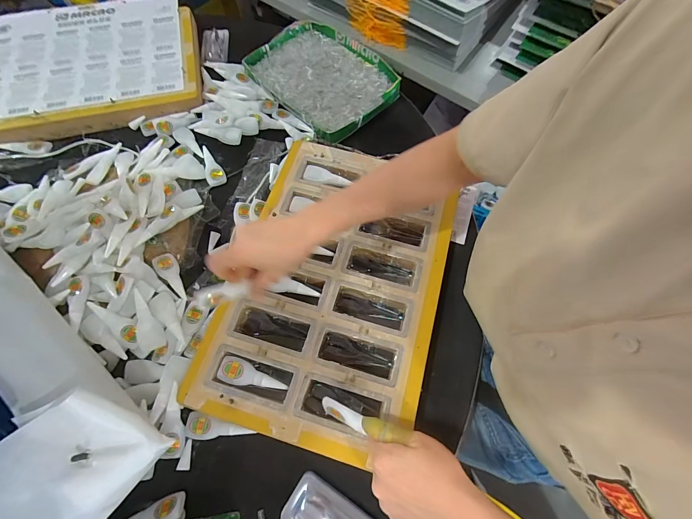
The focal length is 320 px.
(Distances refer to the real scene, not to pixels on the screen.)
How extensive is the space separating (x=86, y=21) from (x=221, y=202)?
54.6cm

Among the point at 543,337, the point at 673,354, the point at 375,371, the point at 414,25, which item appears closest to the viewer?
the point at 673,354

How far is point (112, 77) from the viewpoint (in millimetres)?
614

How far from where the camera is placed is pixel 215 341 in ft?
1.347

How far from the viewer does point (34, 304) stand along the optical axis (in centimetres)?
40.9

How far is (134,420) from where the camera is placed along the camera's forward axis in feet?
1.086

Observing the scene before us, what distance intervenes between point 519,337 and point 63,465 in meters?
0.429

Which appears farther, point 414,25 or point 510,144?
point 414,25

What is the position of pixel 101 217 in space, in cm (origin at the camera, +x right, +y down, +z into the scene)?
(-36.8, -6.3, 48.2)

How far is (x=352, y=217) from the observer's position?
36.4 centimetres

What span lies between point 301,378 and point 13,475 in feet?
0.894

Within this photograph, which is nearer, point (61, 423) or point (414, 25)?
point (61, 423)

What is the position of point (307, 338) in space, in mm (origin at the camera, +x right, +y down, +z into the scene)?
(-50, 102, 413)

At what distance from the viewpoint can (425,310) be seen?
42.6 centimetres

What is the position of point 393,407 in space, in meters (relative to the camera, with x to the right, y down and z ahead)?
(0.057, 0.176, 0.378)

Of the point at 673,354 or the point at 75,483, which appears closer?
the point at 673,354

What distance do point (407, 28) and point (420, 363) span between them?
682mm

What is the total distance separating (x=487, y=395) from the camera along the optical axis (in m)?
0.456

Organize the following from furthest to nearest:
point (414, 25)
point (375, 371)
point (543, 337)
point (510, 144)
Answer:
1. point (414, 25)
2. point (375, 371)
3. point (510, 144)
4. point (543, 337)

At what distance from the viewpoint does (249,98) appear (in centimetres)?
62.6

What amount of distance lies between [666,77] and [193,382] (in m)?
0.479

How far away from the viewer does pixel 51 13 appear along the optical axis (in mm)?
698

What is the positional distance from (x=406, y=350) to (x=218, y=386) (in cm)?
23.4
